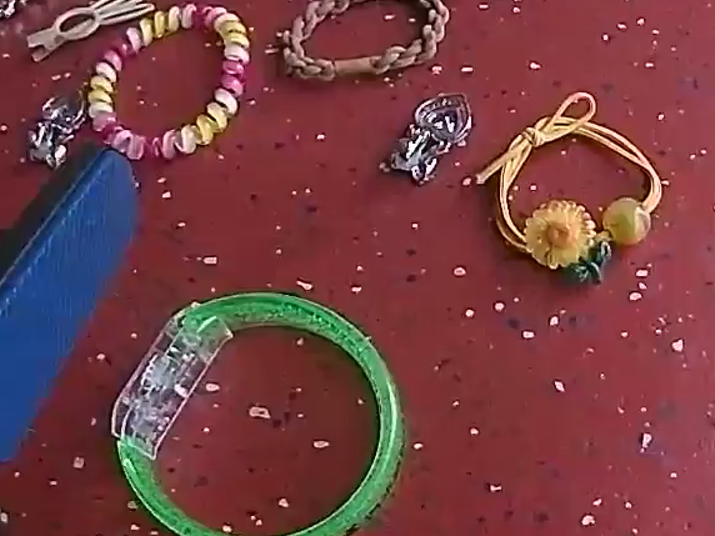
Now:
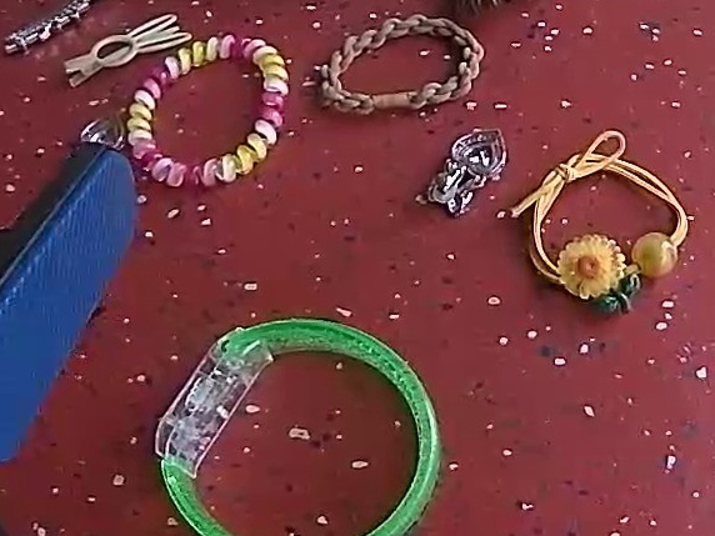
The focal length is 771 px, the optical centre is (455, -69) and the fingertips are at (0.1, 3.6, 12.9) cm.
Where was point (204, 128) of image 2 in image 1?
[165, 99]
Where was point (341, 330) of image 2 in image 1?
[301, 304]
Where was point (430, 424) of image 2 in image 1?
[392, 402]
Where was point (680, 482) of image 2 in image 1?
[657, 462]
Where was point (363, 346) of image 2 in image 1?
[323, 321]
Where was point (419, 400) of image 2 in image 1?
[381, 377]
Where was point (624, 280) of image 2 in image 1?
[594, 248]
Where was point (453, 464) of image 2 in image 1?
[418, 443]
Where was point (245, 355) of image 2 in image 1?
[203, 331]
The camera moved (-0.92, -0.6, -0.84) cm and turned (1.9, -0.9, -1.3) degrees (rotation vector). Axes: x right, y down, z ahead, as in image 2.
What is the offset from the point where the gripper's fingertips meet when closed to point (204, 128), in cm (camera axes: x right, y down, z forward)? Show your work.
In image 1: (165, 99)
Lens distortion: too large to triangulate
Estimated depth: about 26.6 cm
Right of the camera: about -9.2 cm
Down from the camera: about 7.2 cm
Offset = (right, down, depth) - fingertips = (-9.2, 7.2, 26.6) - (0.1, 3.6, 12.9) = (-9.3, 3.6, 13.7) cm
Between the fingers? no
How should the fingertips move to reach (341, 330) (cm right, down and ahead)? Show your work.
In image 1: (301, 304)
Lens distortion: too large to triangulate
Estimated depth: about 18.9 cm
Right of the camera: about -3.1 cm
Down from the camera: about 10.9 cm
Offset = (right, down, depth) - fingertips = (-3.1, 10.9, 18.9) - (0.1, 3.6, 12.9) = (-3.2, 7.3, 6.0) cm
Between the fingers? no
